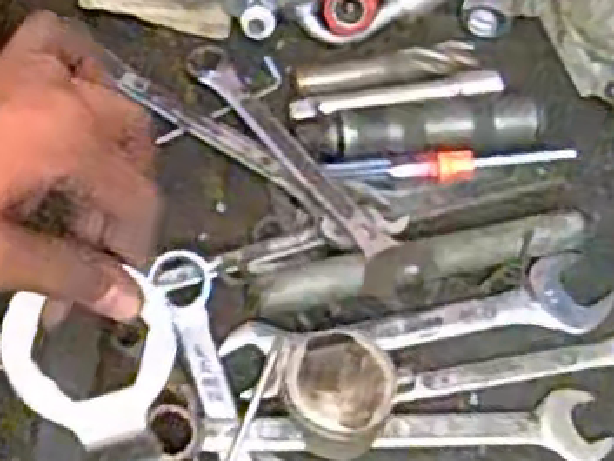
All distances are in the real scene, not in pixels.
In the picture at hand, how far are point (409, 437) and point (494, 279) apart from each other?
9.6 cm

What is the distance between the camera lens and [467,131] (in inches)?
23.01

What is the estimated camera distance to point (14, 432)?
0.516 metres

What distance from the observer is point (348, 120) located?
0.590 m

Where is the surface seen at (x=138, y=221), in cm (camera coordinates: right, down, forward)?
(-5.9, -0.3, 38.1)

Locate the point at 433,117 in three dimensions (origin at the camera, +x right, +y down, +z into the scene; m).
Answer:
(0.068, -0.061, 0.589)

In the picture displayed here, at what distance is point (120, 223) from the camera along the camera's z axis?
0.380 meters

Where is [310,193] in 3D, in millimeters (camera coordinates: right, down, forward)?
(2, -19, 568)

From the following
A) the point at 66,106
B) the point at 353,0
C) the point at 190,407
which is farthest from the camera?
the point at 353,0

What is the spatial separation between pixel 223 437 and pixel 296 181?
0.139m

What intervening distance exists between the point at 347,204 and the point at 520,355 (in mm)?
116

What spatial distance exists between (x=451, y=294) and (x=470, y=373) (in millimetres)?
40

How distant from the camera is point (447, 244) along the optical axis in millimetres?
558

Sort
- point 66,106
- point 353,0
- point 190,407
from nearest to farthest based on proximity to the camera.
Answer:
point 66,106 → point 190,407 → point 353,0

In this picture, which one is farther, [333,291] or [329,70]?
[329,70]

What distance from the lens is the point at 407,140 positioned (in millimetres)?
587

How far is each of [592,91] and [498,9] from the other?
0.071m

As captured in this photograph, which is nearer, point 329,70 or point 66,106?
point 66,106

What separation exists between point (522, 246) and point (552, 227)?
0.72 inches

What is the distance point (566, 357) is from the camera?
0.563m

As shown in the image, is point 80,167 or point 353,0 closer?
point 80,167

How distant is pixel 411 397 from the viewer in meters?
0.543

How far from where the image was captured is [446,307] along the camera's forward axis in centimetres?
56.4
